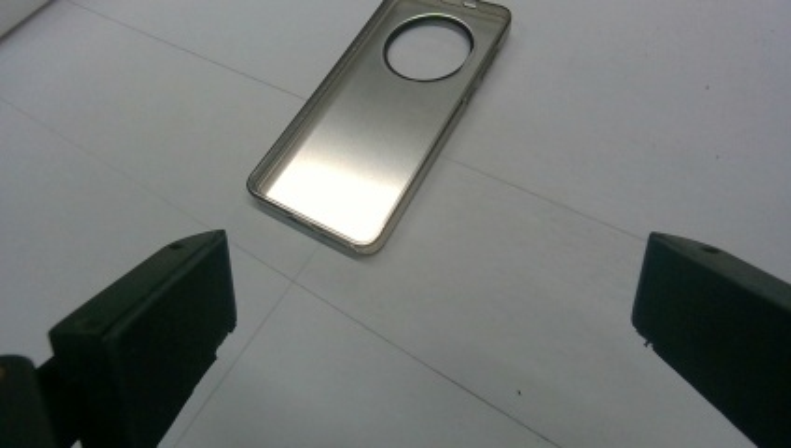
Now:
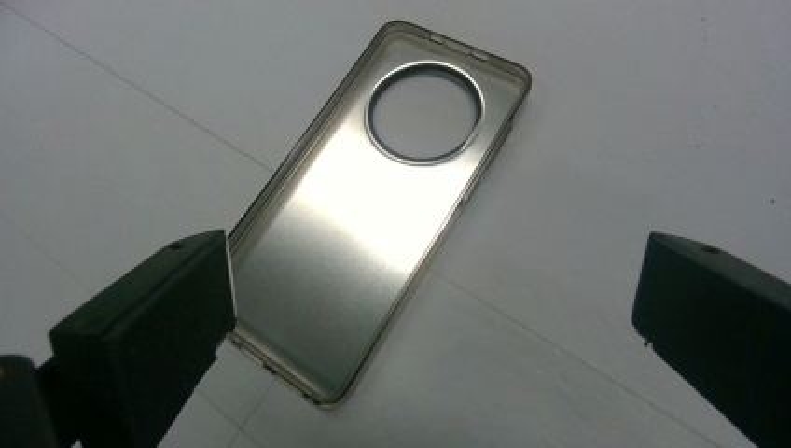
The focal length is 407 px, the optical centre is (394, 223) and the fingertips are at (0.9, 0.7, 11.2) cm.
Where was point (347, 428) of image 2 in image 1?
[383, 271]
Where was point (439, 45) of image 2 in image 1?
[437, 2]
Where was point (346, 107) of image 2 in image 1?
[366, 49]
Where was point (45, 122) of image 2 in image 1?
[117, 83]
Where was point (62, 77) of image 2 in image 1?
[129, 51]
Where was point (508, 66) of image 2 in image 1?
[493, 9]
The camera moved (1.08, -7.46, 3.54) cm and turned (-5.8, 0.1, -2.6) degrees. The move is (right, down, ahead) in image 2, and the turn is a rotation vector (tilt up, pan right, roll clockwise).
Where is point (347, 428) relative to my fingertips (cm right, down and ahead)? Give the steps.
Match in image 1: (383, 271)
Lens distortion: small
Without the rotation = (383, 271) rotated by (5.8, -0.1, 2.6) degrees = (381, 229)
Parallax in y = 229 − 428 = -199 px
Pixels from centre = 229 − 223 = 6 px
Depth = (focal length × move down − pixels from centre × move ahead) / parallax = (407 × (-7.46) − 6 × 3.54) / (-199) = (-3036.22 − 21.24) / (-199) = -3057.46 / (-199) = 15.4 cm
Right of the camera = (x − centre x) × depth / focal length = (347 − 394) × 15.4 / 407 = -1.8 cm
Down from the camera = (y − centre y) × depth / focal length = (428 − 223) × 15.4 / 407 = 7.8 cm
Offset = (right, down, depth) − fingertips = (-1.8, 7.8, 15.4) − (0.9, 0.7, 11.2) = (-2.7, 7.1, 4.2) cm
Between the fingers? no
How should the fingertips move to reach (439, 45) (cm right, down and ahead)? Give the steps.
Match in image 1: (437, 2)
Lens distortion: small
Without the rotation = (437, 2) rotated by (5.8, -0.1, 2.6) degrees = (451, -52)
Parallax in y = -52 − 45 = -97 px
Pixels from centre = -52 − 223 = -275 px
Depth = (focal length × move down − pixels from centre × move ahead) / parallax = (407 × (-7.46) − (-275) × 3.54) / (-97) = (-3036.22 − (-973.5)) / (-97) = -2062.72 / (-97) = 21.3 cm
Right of the camera = (x − centre x) × depth / focal length = (439 − 394) × 21.3 / 407 = 2.4 cm
Down from the camera = (y − centre y) × depth / focal length = (45 − 223) × 21.3 / 407 = -9.3 cm
Offset = (right, down, depth) − fingertips = (2.4, -9.3, 21.3) − (0.9, 0.7, 11.2) = (1.5, -10.0, 10.1) cm
Between the fingers? no
